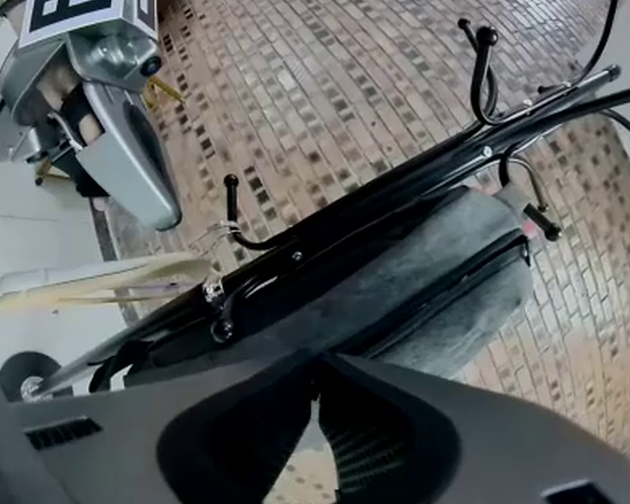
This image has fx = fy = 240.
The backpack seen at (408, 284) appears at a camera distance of 5 inches.
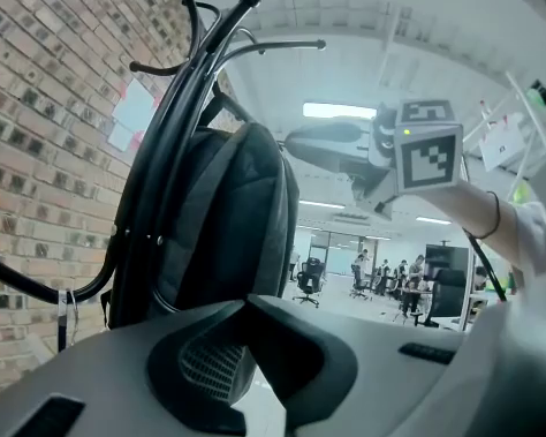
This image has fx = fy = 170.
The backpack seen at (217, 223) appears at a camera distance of 7 inches.
